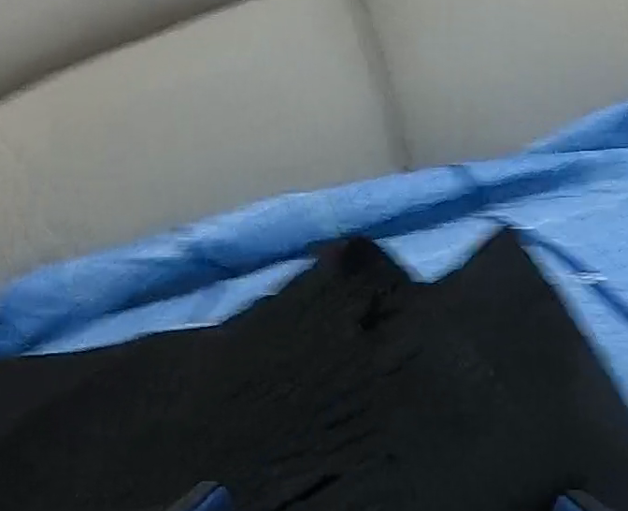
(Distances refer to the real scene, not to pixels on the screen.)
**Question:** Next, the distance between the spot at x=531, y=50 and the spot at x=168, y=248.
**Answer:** 0.339 meters

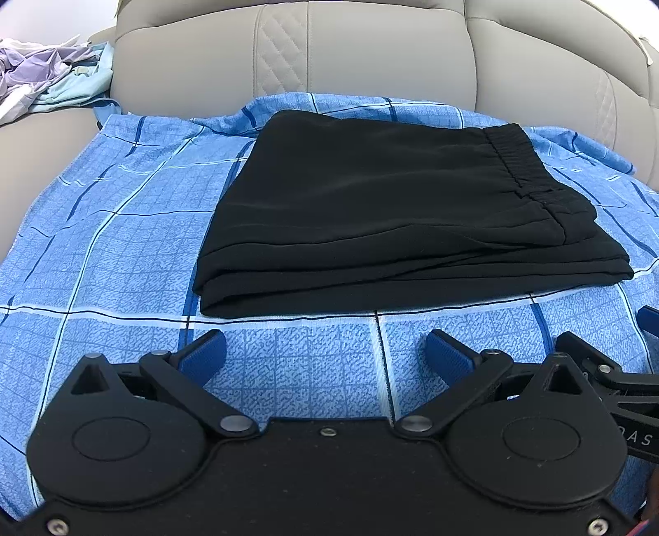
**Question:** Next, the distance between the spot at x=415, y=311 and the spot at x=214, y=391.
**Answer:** 0.114 meters

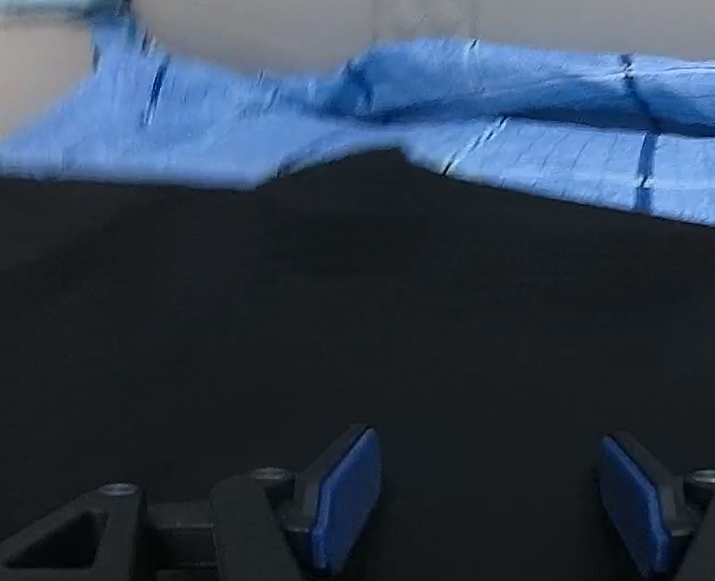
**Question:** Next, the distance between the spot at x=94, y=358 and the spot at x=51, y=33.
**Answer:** 0.521 meters

